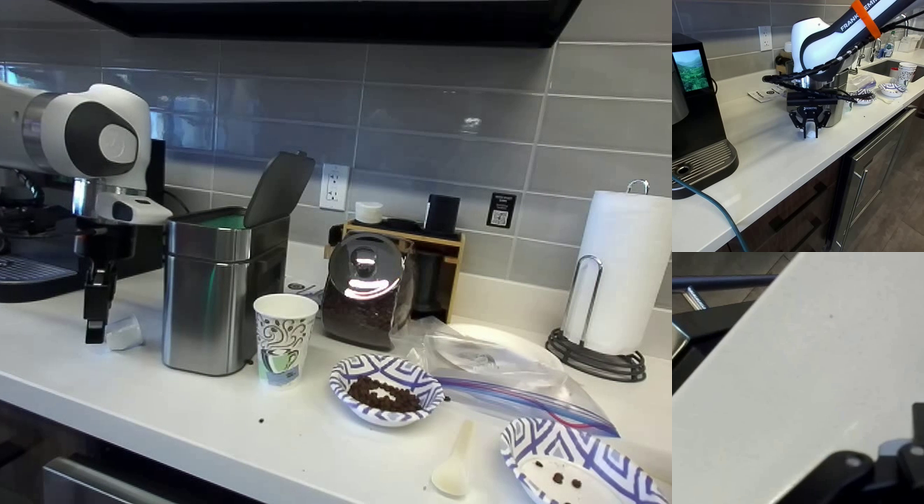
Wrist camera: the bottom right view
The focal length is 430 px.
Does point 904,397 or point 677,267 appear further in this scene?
point 677,267

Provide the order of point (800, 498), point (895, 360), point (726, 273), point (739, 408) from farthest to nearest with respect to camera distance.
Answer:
point (726, 273) → point (739, 408) → point (895, 360) → point (800, 498)

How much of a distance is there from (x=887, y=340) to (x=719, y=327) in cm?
14.4

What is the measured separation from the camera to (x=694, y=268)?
3.806ft

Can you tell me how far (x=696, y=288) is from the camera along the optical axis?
1.165ft

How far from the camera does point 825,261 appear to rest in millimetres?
181

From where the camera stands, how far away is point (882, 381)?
7.33 inches

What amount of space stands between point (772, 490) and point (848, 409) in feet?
0.188

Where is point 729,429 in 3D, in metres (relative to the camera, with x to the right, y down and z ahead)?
(-0.031, 0.024, 0.213)

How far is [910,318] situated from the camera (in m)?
0.176

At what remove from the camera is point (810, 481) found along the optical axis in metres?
0.112

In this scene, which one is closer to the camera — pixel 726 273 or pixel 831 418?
pixel 831 418

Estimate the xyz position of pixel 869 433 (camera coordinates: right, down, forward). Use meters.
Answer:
(0.032, 0.025, 0.194)

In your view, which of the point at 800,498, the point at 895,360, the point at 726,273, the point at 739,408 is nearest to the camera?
the point at 800,498

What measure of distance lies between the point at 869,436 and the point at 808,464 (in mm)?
33

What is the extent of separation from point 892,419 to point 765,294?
77mm

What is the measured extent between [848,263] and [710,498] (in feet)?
0.435

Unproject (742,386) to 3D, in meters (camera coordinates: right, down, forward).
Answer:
(-0.024, 0.004, 0.205)

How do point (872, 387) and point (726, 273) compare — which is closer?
point (872, 387)

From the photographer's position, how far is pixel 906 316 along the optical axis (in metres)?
0.176

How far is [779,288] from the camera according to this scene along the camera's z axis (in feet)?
0.621

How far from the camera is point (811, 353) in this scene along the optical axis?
0.192 metres

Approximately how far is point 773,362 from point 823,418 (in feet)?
0.109
